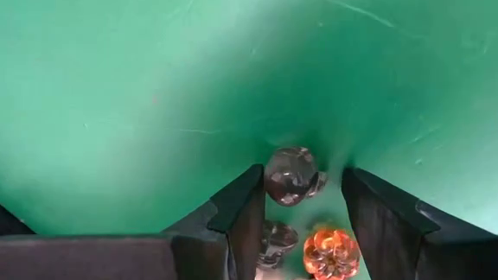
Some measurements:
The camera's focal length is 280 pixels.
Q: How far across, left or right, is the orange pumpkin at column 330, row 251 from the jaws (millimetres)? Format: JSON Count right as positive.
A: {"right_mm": 10}
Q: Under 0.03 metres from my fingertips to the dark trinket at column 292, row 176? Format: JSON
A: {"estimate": true}
